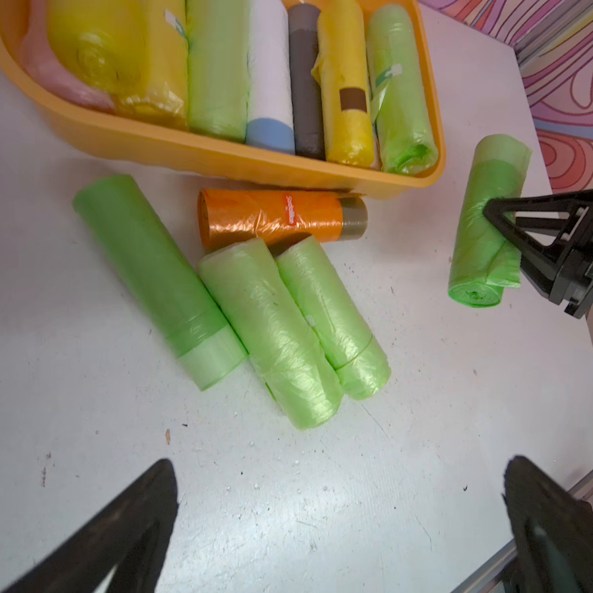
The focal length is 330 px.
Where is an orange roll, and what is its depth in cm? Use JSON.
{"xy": [274, 215], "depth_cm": 26.7}
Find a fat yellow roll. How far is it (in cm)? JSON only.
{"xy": [340, 70], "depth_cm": 28.1}
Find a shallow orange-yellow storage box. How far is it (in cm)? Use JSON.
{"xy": [109, 137], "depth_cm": 20.3}
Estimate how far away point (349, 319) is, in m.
0.277
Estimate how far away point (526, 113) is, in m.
0.611
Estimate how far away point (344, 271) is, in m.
0.341
